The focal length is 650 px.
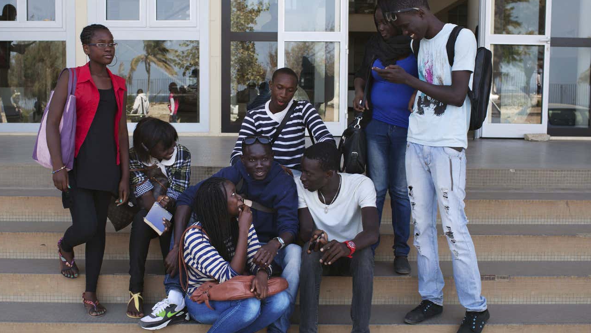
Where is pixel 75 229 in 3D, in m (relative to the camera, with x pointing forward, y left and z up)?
(3.61, 1.24, -0.35)

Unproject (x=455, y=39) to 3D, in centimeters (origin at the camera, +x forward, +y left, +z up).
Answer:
(338, -82, 65)

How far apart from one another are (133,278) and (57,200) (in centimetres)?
139

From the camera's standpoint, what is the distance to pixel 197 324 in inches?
140

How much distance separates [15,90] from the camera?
28.2 ft

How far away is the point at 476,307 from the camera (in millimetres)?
3558

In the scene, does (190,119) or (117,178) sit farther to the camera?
(190,119)

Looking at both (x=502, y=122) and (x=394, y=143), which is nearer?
(x=394, y=143)

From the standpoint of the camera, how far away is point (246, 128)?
4.11 m

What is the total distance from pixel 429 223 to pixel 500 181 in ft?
7.03

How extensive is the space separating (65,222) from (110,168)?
1.21 metres

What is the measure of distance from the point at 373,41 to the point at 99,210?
1942 millimetres

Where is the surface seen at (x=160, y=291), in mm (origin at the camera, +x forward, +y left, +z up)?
(3881, 811, -752)

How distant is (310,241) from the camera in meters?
3.47

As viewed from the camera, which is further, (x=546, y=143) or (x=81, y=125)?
(x=546, y=143)

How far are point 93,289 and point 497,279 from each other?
2428 millimetres

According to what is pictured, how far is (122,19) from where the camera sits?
28.0 feet

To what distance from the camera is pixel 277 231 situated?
3596 millimetres

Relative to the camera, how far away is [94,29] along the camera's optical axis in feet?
11.9

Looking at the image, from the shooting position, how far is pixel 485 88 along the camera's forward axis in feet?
11.4

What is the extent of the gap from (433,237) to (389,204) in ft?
3.97
